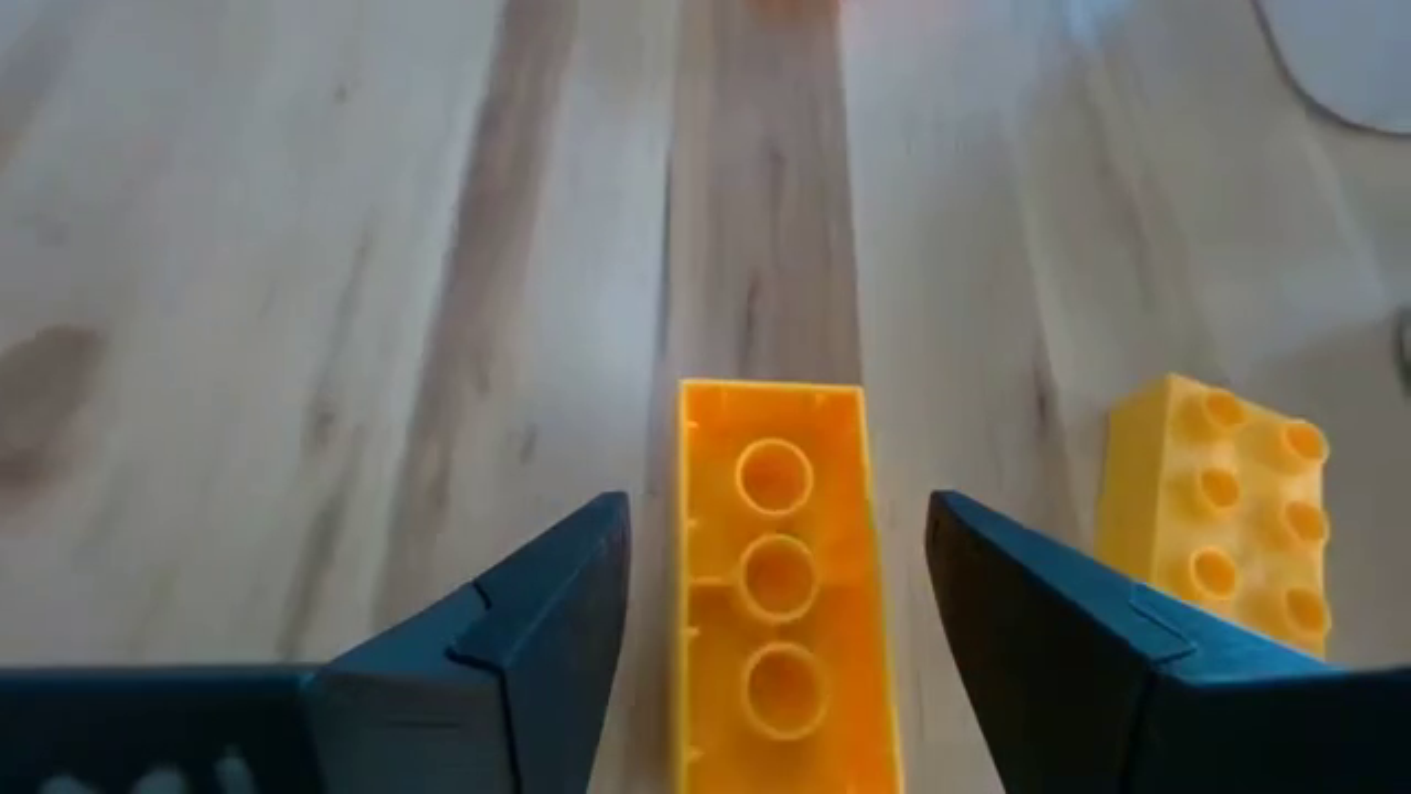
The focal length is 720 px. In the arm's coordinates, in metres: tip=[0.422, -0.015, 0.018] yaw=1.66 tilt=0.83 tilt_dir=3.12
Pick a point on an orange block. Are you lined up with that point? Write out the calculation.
Orange block: pixel (770, 530)
Where the gripper would land if lowered vertically: (782, 528)
Offset right in the picture ≈ -0.002 m
Offset up in the picture ≈ 0.000 m
Picture right, in the arm's axes = (cos(yaw), sin(yaw)) = (cos(1.66), sin(1.66)) = (-0.089, 0.996)
Picture up, in the arm's axes = (-sin(yaw), cos(yaw)) = (-0.996, -0.089)
Move = offset right · picture right + offset up · picture up = -0.002 · (-0.089, 0.996) + 0.000 · (-0.996, -0.089) = (0.000, -0.002) m
Goal = tip + move = (0.422, -0.015) + (0.000, -0.002) = (0.422, -0.017) m
Length of the move = √(0.000² + (-0.002)²) = 0.002 m
Lined up (within 0.02 m)? 0.002 < 0.02, so yes
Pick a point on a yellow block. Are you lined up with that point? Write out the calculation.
Yellow block: pixel (1213, 508)
Where the gripper would land if lowered vertically: (782, 528)
Offset right in the picture ≈ 0.076 m
Offset up in the picture ≈ 0.006 m
Picture right, in the arm's axes = (cos(yaw), sin(yaw)) = (cos(1.66), sin(1.66)) = (-0.089, 0.996)
Picture up, in the arm's axes = (-sin(yaw), cos(yaw)) = (-0.996, -0.089)
Move = offset right · picture right + offset up · picture up = 0.076 · (-0.089, 0.996) + 0.006 · (-0.996, -0.089) = (-0.013, 0.075) m
Goal = tip + move = (0.422, -0.015) + (-0.013, 0.075) = (0.409, 0.060) m
Length of the move = √((-0.013)² + 0.075²) = 0.076 m
Lined up (within 0.02 m)? 0.076 ≥ 0.02, so no
